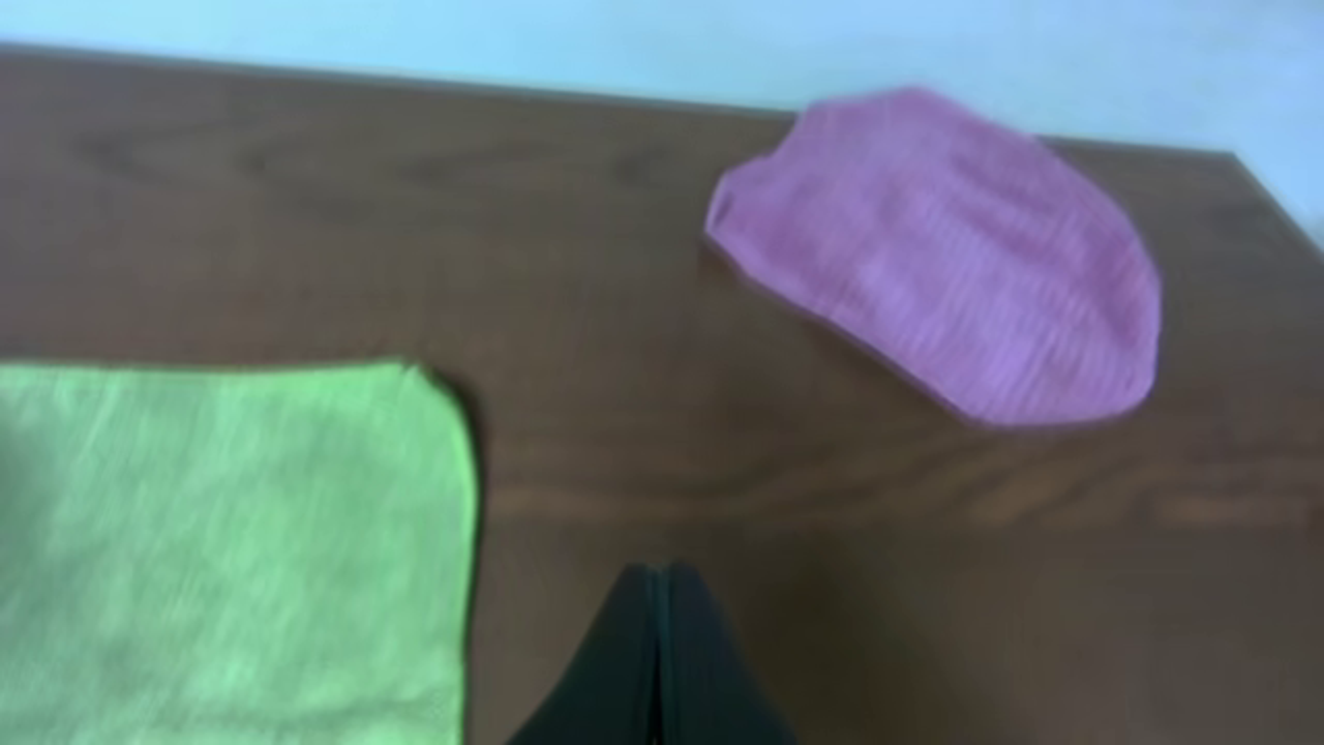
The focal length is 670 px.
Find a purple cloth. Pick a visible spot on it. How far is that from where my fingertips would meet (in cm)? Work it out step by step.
Where the fingertips would meet: at (654, 616), depth ≈ 9.5 cm
Purple cloth: at (913, 220), depth ≈ 40.1 cm
Forward = object depth - fingertip depth = 40.1 - 9.5 = 30.6 cm
Right of the fingertips ≈ 15.4 cm
Down from the fingertips ≈ -12.4 cm
Distance = sqrt(forward^2 + right^2 + down^2) = sqrt(30.6^2 + 15.4^2 + (-12.4)^2) = 36.4 cm
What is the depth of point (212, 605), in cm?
27.0
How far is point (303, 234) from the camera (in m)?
0.396
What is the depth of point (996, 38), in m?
0.522
